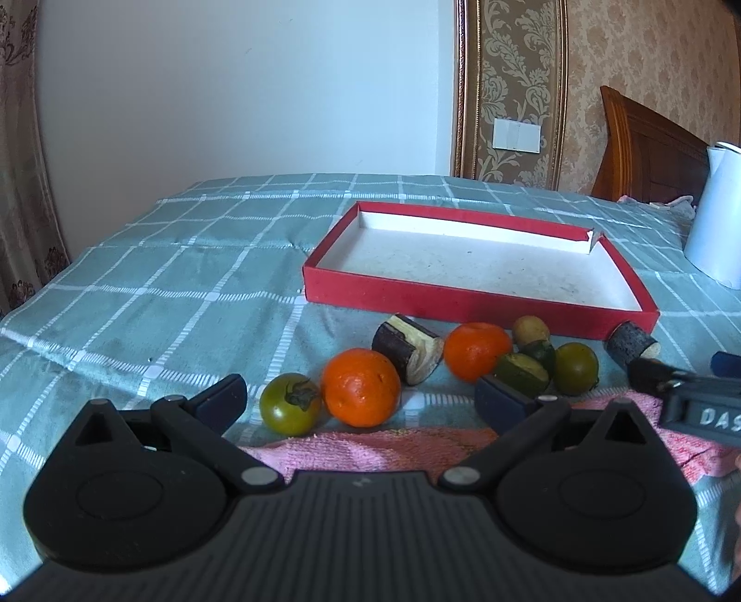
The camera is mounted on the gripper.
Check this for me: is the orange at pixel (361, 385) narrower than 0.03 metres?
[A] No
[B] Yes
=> A
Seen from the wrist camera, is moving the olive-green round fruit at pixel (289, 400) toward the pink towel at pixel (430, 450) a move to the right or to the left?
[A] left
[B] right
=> B
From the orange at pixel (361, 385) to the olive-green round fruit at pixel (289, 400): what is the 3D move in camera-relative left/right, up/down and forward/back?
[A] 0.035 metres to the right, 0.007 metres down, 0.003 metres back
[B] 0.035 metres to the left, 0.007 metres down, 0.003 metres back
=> B
